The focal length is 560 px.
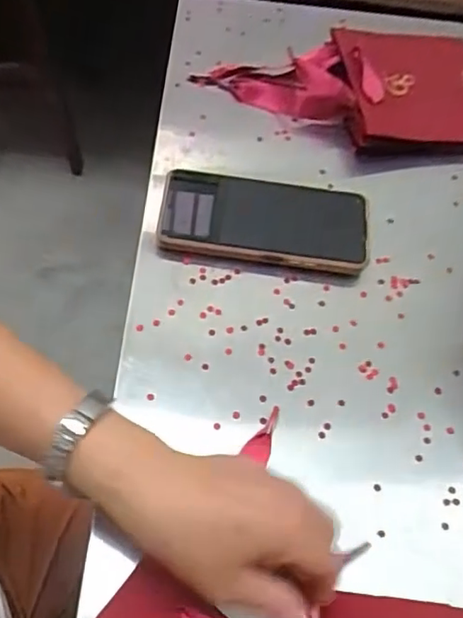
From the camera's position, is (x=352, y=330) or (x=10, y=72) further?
(x=10, y=72)

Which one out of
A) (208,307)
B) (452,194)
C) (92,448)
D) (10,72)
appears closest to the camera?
(92,448)

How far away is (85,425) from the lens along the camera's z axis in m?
0.266

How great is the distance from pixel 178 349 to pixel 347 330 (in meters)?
0.130

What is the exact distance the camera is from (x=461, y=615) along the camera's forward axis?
0.963 ft

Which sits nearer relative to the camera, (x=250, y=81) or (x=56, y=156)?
(x=250, y=81)

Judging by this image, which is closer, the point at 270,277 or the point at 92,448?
the point at 92,448

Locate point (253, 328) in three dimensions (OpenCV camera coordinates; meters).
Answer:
(0.015, 0.016, 0.428)

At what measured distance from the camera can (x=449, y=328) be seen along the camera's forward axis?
0.458 metres

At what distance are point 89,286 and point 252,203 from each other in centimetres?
91.8

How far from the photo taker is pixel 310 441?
15.14 inches

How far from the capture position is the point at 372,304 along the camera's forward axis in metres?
0.461

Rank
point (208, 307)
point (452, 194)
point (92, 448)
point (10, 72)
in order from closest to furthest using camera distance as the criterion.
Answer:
1. point (92, 448)
2. point (208, 307)
3. point (452, 194)
4. point (10, 72)

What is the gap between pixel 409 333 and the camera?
0.450 m

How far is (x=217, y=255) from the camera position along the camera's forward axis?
45.6 cm

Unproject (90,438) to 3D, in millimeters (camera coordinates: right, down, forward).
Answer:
(-69, 63, 264)

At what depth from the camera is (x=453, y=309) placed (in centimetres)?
47.2

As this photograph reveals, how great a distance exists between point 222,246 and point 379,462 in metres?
0.198

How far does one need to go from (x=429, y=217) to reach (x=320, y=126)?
127mm

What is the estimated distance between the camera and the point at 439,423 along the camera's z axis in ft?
1.343

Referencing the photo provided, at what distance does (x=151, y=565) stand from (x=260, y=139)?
15.51 inches

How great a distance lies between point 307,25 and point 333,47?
45 millimetres

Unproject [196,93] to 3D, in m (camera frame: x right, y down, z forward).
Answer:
(-0.037, -0.194, 0.574)
